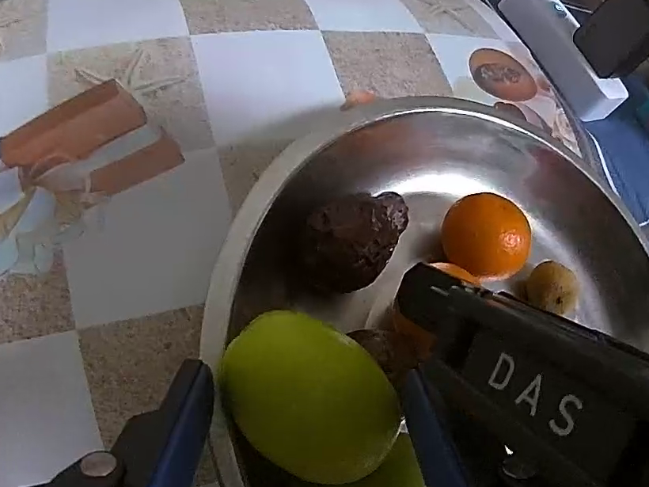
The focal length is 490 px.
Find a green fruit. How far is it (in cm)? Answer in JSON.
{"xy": [303, 392], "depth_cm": 10.6}
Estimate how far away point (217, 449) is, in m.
0.119
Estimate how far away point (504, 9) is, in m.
0.313
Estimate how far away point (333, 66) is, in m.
0.221
